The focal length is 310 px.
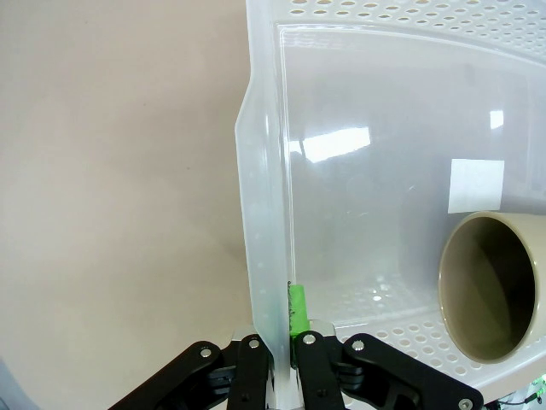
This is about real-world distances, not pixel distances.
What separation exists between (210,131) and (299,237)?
0.274 feet

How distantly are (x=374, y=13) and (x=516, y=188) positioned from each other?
0.505ft

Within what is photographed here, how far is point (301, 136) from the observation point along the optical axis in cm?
16.6

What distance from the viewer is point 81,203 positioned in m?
0.20

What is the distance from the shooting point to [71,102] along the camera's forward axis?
179 mm

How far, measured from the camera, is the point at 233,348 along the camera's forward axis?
0.10 metres

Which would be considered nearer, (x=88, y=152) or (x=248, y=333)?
(x=248, y=333)

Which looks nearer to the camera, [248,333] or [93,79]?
[248,333]

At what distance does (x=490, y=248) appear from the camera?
174 mm

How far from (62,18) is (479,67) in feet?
0.98

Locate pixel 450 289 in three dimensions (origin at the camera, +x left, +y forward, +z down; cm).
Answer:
(-11.8, 17.8, 5.4)

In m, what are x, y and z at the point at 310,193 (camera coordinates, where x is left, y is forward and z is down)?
(-0.021, 0.173, -0.009)

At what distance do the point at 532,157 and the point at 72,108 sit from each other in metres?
0.33

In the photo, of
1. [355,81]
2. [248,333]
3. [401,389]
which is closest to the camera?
[401,389]

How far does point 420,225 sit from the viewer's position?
0.582 ft

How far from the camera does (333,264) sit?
182 mm

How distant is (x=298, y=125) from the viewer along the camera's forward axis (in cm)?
16.4

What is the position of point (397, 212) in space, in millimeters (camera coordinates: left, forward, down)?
(-75, 175, 2)

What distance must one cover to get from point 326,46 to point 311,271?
0.423 feet

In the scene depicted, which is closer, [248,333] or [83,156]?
[248,333]

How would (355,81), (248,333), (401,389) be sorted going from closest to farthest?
(401,389)
(248,333)
(355,81)

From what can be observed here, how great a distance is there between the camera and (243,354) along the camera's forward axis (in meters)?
0.09

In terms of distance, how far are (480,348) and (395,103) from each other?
6.30 inches
